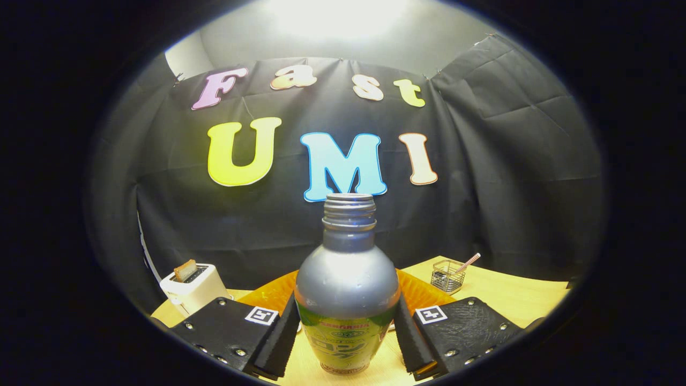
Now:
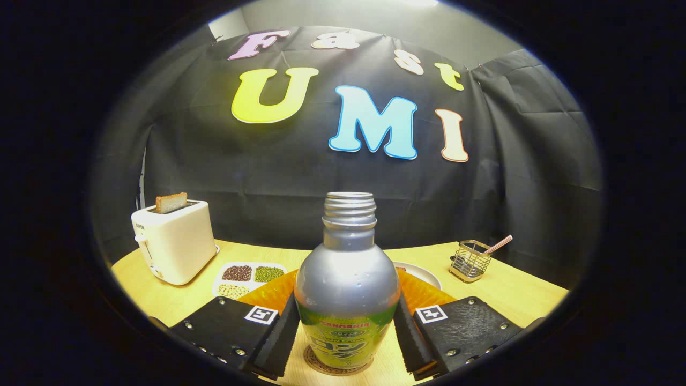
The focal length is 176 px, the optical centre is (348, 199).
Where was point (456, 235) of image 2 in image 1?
[440, 248]
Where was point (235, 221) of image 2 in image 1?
[238, 272]
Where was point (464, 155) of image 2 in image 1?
[433, 176]
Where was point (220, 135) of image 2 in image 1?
[205, 199]
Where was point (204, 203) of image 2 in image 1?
[212, 267]
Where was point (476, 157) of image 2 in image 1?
[446, 171]
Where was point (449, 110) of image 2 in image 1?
[412, 132]
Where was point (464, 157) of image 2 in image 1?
[433, 178]
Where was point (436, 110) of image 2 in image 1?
[400, 137]
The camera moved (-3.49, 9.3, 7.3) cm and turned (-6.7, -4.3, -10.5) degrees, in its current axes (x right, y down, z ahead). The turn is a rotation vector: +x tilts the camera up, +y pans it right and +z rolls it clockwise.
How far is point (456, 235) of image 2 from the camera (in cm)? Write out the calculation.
Same point in image 1: (440, 248)
Lens distortion: too large to triangulate
Depth ≈ 71.5 cm
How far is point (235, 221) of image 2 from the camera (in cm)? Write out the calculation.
Same point in image 1: (238, 272)
Lens distortion: too large to triangulate
Depth ≈ 49.5 cm
